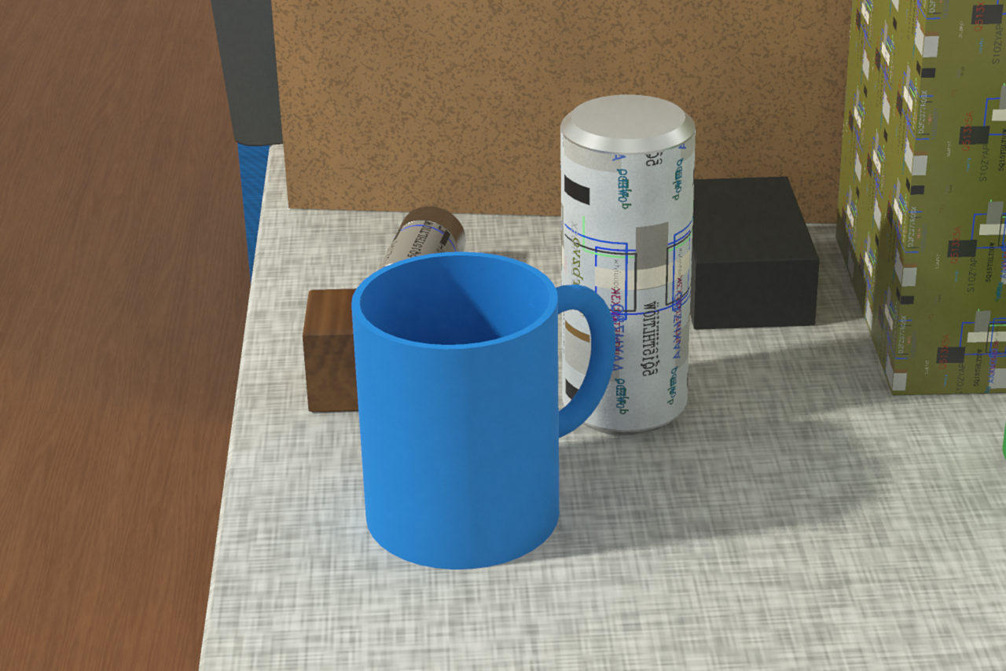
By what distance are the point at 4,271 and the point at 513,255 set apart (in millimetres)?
2232

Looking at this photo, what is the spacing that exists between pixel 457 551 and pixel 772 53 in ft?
1.109

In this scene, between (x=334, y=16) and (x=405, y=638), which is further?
(x=334, y=16)

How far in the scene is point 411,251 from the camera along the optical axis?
88.3 cm

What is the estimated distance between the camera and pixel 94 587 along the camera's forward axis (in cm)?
230.5

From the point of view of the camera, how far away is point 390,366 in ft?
2.262

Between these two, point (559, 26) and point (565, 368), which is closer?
point (565, 368)

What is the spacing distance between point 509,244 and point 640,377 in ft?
0.635

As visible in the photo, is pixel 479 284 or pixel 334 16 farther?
pixel 334 16

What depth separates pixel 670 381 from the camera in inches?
31.27

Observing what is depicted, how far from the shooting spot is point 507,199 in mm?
986

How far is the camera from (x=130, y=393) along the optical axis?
2.700 metres

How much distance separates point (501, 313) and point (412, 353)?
0.248 ft

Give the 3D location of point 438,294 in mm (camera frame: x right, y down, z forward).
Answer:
(-25, -16, 748)

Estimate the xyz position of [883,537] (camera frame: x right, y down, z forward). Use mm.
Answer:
(145, 77, 736)

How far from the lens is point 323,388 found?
81.8 centimetres

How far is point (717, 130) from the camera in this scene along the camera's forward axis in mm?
955

